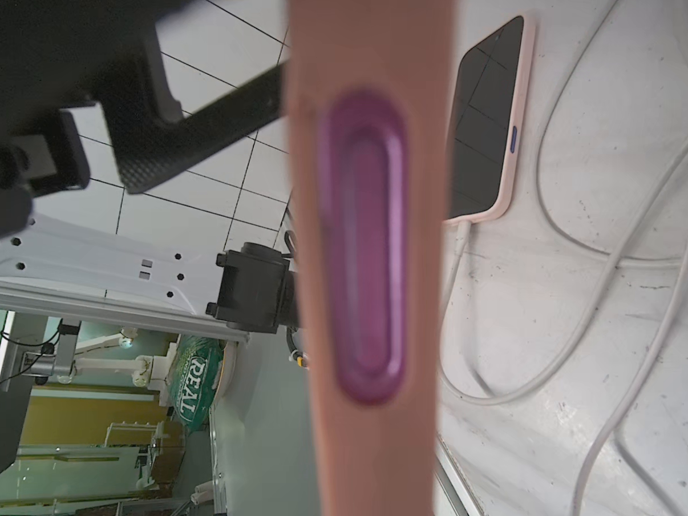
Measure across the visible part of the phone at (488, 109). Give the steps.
True span ≈ 15.2 cm
Opposite edges: (472, 221), (500, 27)
Span in pixels = √((500 - 472)² + (221 - 27)²) = 196 px
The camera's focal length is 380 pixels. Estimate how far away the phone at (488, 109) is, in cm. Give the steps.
Distance from the camera = focal length × true span / span in pixels = 380 × 15.2 / 196 = 29.5 cm
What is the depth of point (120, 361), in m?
1.284
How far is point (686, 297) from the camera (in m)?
0.185
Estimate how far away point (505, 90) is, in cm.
29.6
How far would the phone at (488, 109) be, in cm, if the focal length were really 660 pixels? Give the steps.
Distance from the camera = focal length × true span / span in pixels = 660 × 15.2 / 196 = 51.2 cm
